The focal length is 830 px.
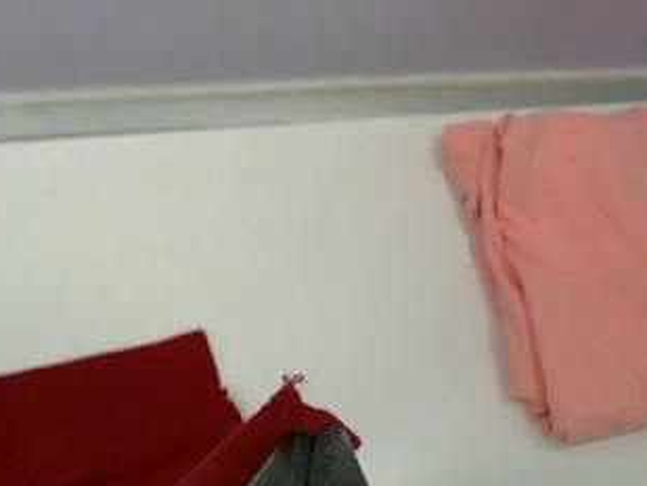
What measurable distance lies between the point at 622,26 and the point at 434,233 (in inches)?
8.05

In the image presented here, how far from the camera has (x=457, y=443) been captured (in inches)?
19.20

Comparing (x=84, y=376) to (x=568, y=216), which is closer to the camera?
(x=84, y=376)

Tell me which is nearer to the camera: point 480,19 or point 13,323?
point 13,323

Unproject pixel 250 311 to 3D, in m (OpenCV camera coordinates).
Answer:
(-0.044, 0.042, 0.504)

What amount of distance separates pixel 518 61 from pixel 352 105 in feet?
0.420

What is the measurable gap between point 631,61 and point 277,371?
368 millimetres

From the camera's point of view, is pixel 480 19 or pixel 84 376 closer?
pixel 84 376

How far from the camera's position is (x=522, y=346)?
0.497 metres

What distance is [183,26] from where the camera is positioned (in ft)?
1.707

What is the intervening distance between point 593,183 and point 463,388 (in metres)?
0.162

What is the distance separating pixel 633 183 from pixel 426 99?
15.5cm

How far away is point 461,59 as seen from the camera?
0.601 meters

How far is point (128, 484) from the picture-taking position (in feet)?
1.441

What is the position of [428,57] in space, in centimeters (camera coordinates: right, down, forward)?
(7.3, -12.7, 59.2)

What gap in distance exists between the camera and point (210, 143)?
55.2 cm

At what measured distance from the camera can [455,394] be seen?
501 millimetres

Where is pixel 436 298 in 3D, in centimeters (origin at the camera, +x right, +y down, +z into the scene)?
(7.2, 3.6, 52.8)

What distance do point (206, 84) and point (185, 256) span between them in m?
0.129

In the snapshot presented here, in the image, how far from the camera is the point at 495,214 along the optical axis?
53.3 cm

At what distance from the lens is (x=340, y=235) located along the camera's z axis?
1.760 ft
